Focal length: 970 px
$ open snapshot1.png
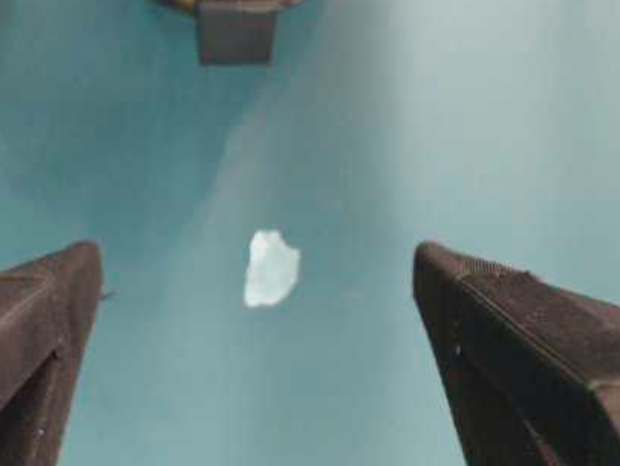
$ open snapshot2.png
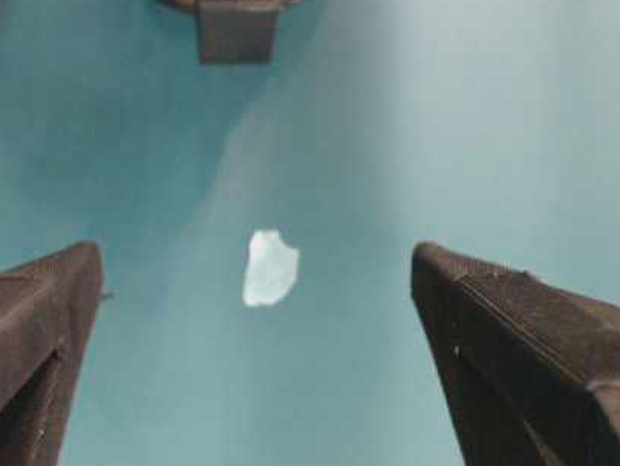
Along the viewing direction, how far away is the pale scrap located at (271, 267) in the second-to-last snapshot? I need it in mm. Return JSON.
{"value_mm": 230}
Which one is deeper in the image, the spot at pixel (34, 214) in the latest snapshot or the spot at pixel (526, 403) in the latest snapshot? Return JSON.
{"value": "spot at pixel (34, 214) in the latest snapshot"}
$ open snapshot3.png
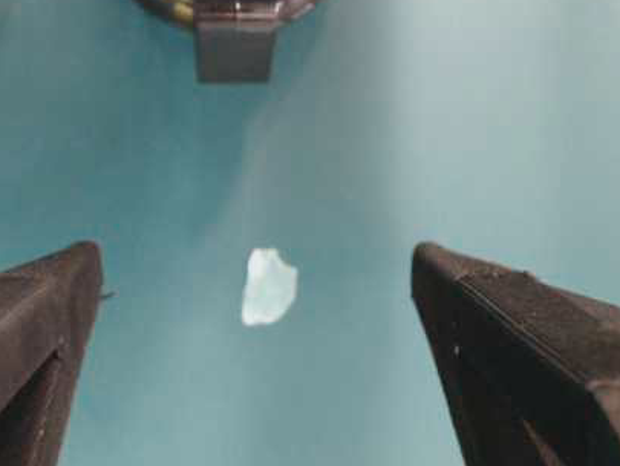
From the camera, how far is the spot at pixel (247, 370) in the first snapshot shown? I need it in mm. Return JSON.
{"value_mm": 225}
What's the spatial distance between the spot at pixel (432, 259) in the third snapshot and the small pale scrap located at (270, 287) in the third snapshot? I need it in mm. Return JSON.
{"value_mm": 82}
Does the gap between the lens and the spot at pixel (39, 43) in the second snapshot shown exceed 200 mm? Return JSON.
{"value": true}
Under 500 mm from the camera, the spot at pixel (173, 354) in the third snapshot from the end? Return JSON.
{"value": true}
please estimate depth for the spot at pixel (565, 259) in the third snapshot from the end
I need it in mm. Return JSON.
{"value_mm": 237}
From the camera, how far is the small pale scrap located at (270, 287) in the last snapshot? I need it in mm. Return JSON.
{"value_mm": 229}
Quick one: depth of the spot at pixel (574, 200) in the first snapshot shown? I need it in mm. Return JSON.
{"value_mm": 240}
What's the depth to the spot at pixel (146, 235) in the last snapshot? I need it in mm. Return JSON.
{"value_mm": 229}
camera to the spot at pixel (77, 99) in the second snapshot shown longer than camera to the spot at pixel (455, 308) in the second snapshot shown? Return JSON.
{"value": true}
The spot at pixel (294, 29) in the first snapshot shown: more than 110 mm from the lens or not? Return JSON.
{"value": true}
